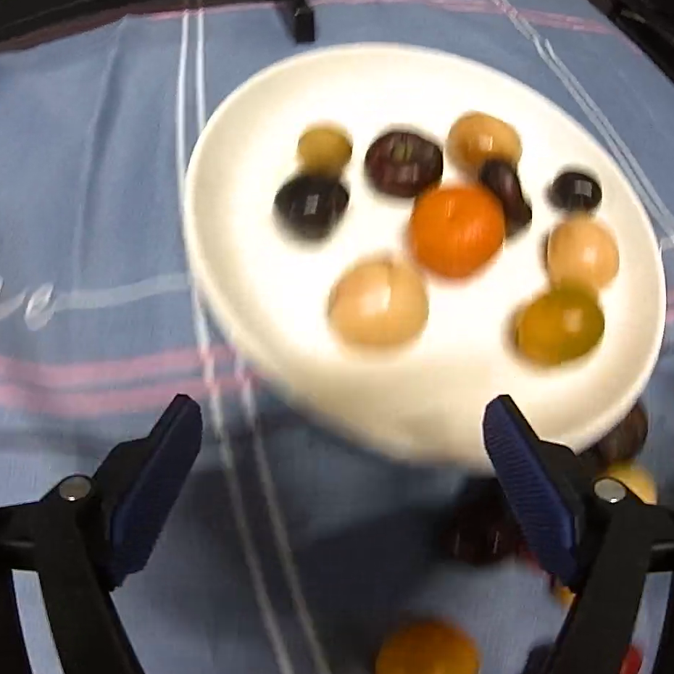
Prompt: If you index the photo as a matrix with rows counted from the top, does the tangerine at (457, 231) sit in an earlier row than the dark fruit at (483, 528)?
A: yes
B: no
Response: A

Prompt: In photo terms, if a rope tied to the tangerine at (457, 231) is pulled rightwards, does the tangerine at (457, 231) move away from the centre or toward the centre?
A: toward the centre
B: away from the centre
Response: B

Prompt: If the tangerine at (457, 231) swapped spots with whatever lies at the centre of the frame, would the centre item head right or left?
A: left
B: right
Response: B

